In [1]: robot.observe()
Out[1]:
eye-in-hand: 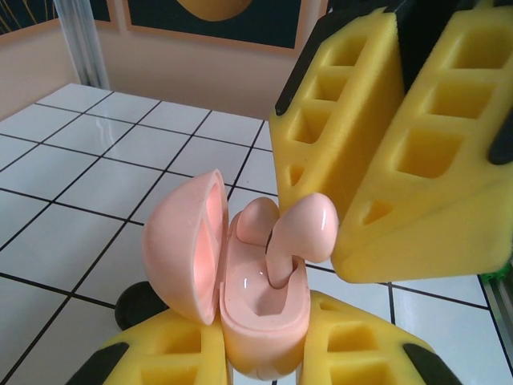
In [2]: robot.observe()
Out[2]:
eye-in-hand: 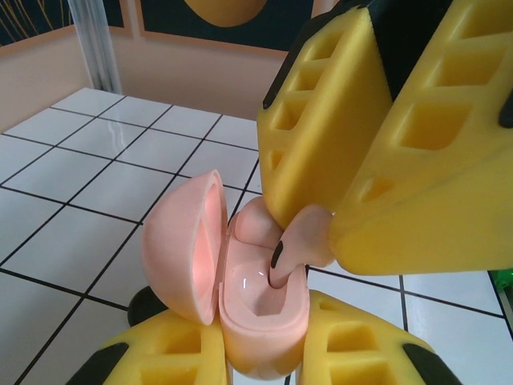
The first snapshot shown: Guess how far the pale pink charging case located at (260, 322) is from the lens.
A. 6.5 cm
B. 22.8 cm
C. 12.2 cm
A
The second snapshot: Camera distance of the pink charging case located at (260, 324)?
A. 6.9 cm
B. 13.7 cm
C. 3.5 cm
A
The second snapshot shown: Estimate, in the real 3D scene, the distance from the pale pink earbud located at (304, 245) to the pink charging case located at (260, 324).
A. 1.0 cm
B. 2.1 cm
B
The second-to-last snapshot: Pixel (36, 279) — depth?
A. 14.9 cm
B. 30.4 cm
B
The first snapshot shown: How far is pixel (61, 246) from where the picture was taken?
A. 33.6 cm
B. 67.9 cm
A
